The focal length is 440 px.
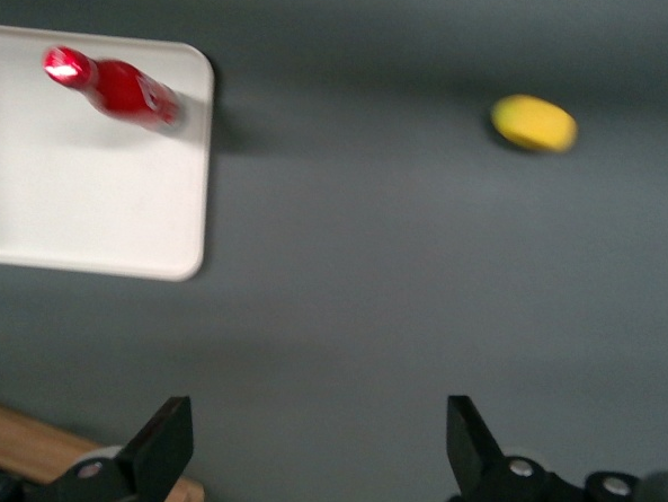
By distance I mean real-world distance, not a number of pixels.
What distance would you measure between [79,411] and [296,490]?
0.971 ft

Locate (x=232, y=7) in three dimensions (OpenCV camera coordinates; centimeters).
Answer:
(-11.4, -27.4, 48.8)

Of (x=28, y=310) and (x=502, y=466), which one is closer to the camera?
(x=502, y=466)

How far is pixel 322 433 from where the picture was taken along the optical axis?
1.808 ft

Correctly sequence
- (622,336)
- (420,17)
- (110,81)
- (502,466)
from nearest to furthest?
(502,466) → (110,81) → (420,17) → (622,336)

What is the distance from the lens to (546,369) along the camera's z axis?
537 millimetres

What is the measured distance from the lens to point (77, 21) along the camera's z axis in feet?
1.62

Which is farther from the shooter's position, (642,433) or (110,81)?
(642,433)

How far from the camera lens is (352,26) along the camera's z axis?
19.26 inches

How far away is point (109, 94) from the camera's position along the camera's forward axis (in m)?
0.37

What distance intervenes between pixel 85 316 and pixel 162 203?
0.567 ft

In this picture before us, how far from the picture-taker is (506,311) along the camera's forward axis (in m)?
0.53

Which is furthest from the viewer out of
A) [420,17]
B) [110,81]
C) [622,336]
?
[622,336]

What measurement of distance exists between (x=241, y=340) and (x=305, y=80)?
318 mm

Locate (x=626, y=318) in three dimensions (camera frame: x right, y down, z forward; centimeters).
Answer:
(36.5, 8.4, 52.8)

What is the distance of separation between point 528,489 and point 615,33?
0.57 m

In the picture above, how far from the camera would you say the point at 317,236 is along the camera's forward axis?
520 millimetres

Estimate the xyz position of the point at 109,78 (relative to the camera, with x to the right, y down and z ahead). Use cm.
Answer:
(-18.6, -14.3, 36.1)

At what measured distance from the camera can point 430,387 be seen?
54.2 cm

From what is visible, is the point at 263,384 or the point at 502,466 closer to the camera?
the point at 502,466

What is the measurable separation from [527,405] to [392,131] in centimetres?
38.2

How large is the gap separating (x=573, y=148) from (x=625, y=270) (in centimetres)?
16.4

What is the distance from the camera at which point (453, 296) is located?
52.7 centimetres
